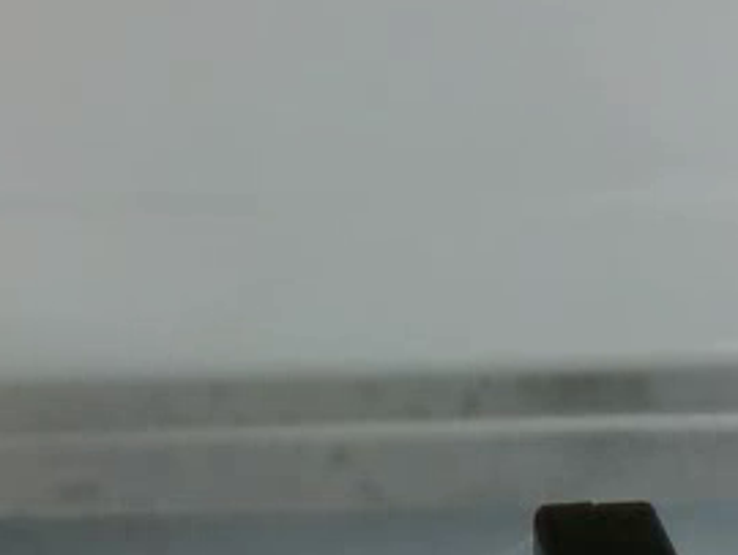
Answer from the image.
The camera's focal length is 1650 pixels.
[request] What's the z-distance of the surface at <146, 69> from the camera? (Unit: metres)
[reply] 0.169 m
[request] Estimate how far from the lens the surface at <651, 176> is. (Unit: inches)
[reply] 6.6 in
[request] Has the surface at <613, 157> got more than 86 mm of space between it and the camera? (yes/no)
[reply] Yes
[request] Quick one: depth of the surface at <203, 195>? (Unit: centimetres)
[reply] 16.6 cm
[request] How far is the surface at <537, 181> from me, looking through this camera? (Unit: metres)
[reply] 0.167 m
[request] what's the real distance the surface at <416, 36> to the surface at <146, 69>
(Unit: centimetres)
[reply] 2.7 cm
